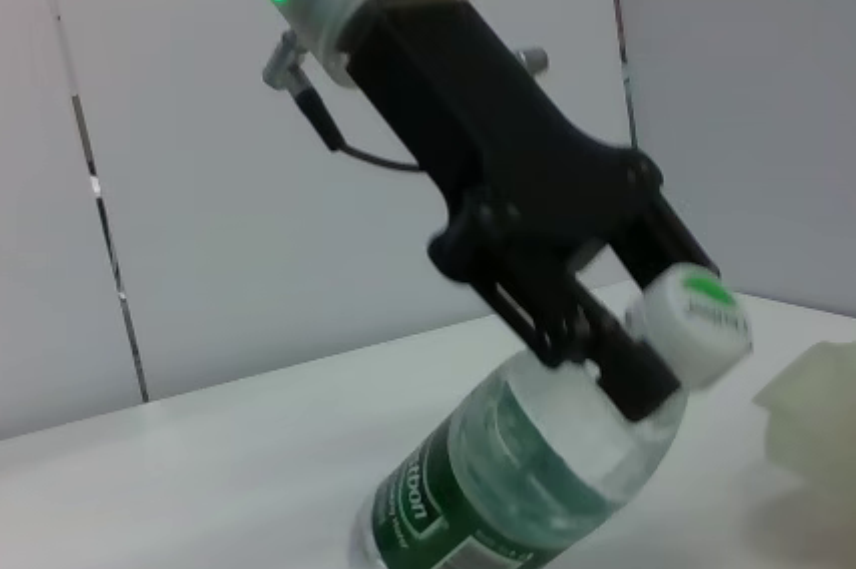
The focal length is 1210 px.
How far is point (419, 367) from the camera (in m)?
0.822
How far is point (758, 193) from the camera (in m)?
0.832
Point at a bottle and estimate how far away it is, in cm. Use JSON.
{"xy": [538, 459], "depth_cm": 35.8}
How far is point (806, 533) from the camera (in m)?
0.483
